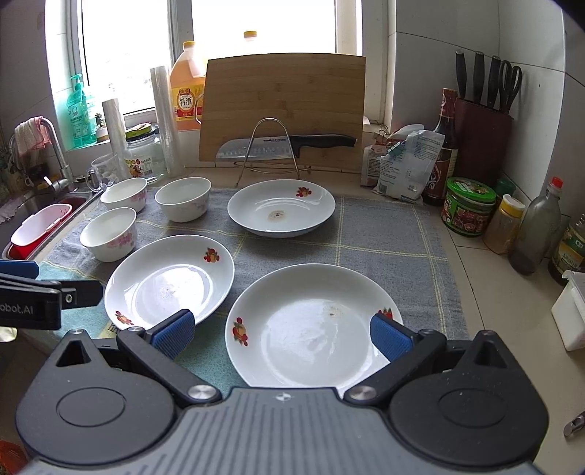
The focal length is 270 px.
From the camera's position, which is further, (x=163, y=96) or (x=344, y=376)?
(x=163, y=96)

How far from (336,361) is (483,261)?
31.7cm

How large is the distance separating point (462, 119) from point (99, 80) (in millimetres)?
1144

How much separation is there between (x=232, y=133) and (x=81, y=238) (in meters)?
0.373

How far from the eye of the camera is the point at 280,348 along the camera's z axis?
11.25 inches

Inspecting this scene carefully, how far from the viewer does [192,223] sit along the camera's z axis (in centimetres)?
48.1

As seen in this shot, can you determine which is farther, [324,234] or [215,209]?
[215,209]

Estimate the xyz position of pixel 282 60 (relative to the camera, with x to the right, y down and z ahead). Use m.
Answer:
(-0.001, -0.400, 0.470)

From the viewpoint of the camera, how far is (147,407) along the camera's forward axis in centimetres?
4.6

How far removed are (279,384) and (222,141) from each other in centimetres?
50.3

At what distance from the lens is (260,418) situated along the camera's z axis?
4.8 cm

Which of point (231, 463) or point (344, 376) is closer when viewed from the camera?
point (231, 463)

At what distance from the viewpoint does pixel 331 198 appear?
18.35 inches

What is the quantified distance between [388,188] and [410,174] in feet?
0.192

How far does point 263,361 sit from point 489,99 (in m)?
0.625

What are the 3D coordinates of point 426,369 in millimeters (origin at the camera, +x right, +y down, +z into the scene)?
(44, 36, 69)

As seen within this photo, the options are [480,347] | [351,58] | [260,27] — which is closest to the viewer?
[480,347]

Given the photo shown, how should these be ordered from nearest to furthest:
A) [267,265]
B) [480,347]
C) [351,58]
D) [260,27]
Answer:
[480,347] < [267,265] < [351,58] < [260,27]

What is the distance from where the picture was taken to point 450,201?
41.9 cm

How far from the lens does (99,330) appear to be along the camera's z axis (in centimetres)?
30.0

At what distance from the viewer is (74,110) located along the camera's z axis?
66.6cm

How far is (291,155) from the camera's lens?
1.737 feet

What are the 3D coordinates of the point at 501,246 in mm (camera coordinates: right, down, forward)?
(384, -9, 365)
